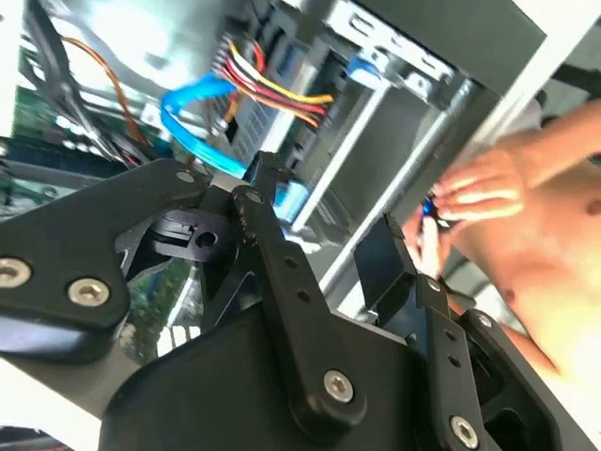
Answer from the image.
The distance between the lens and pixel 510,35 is 18.3 cm.
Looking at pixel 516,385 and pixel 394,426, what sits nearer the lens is pixel 394,426.
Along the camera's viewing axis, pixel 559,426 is 8.2 cm out.
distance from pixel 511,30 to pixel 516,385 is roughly 17.0 cm
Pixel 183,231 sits 9.9 cm from the camera.
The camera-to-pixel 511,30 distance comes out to 18.1 cm.
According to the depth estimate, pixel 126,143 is 25.2 cm from the camera.
